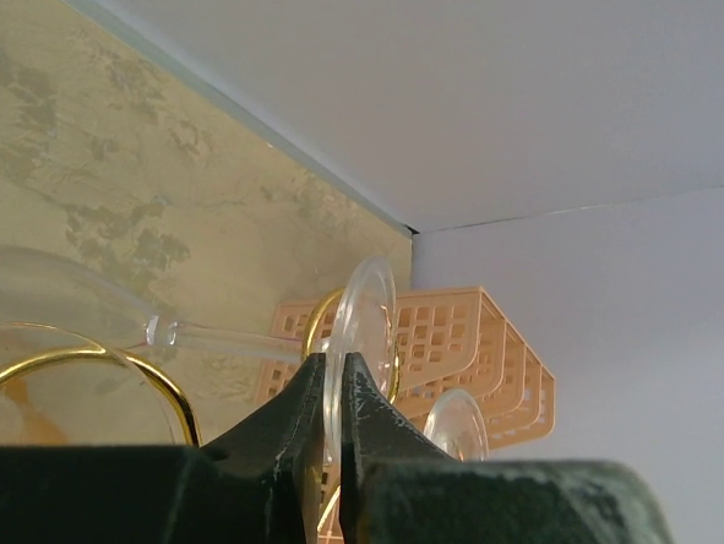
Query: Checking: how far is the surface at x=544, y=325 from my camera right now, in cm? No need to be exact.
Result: 83 cm.
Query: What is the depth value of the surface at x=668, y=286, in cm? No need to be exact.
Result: 74 cm.
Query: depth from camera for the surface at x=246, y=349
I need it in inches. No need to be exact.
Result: 22 in.
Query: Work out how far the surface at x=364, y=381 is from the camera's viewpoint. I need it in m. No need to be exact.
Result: 0.11 m.
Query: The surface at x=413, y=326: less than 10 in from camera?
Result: No.
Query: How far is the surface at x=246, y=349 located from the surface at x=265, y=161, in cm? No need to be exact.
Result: 25 cm.
